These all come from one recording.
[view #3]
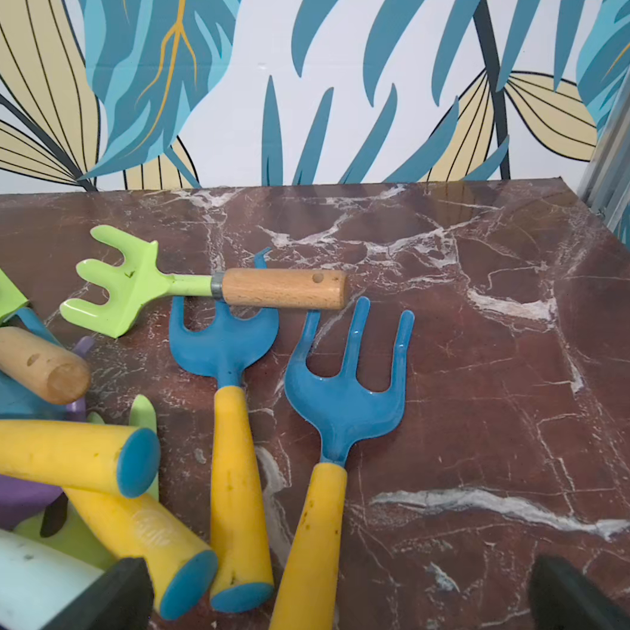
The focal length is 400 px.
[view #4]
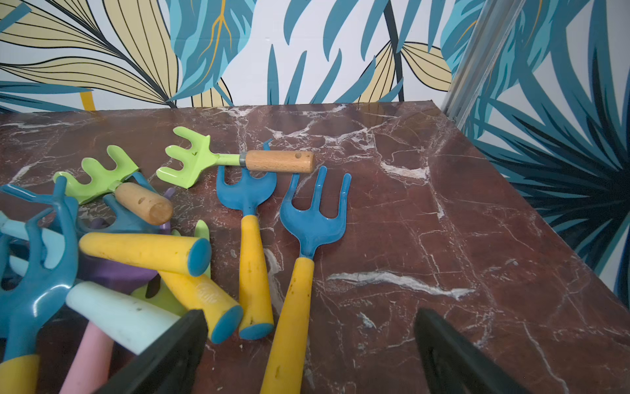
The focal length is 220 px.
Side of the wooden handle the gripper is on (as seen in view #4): right
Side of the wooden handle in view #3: left.
